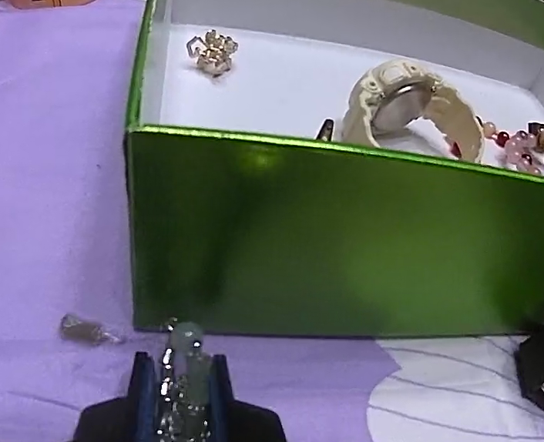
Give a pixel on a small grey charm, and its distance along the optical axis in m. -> (82, 330), 0.127 metres
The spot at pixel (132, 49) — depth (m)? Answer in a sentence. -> In this image, the depth of the spot at pixel (132, 49) is roughly 0.239 metres.
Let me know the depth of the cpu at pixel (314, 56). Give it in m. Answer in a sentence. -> I don't see the cpu anywhere in the frame.
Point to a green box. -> (332, 238)
